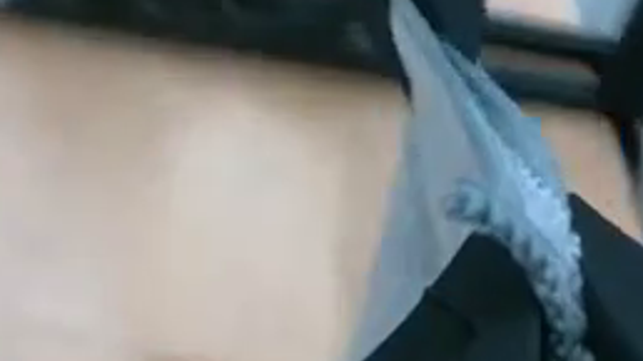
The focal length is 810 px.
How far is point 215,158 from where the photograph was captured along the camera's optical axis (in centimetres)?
46.0

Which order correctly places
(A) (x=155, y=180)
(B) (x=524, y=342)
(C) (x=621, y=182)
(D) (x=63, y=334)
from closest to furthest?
(B) (x=524, y=342) → (D) (x=63, y=334) → (A) (x=155, y=180) → (C) (x=621, y=182)

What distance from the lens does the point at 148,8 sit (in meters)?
0.511

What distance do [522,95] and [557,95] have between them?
2.5 centimetres

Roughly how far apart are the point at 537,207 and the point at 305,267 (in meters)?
0.332

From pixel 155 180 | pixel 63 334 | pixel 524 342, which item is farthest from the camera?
pixel 155 180

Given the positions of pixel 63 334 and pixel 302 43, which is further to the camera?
pixel 302 43

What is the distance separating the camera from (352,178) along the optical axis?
46.7 centimetres

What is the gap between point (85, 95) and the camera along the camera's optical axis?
477 mm

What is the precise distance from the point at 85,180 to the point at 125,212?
0.029 meters

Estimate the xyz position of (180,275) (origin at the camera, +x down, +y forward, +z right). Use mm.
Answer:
(44, 408, -64)

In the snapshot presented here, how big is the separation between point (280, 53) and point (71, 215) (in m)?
0.166

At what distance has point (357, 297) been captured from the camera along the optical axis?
0.414 metres

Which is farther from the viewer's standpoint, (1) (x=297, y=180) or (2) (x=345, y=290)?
(1) (x=297, y=180)

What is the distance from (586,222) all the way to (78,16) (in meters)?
0.463

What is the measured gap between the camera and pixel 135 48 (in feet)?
1.668

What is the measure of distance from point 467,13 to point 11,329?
0.270 metres

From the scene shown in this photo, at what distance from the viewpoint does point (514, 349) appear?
0.065 meters

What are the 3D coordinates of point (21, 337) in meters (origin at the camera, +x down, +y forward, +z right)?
(0.065, 0.377, -0.124)

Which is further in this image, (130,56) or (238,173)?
(130,56)

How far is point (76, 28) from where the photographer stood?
0.512m

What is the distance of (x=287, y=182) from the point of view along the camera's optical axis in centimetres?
45.7

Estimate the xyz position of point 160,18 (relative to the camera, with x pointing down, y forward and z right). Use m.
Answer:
(-0.100, 0.508, -0.096)
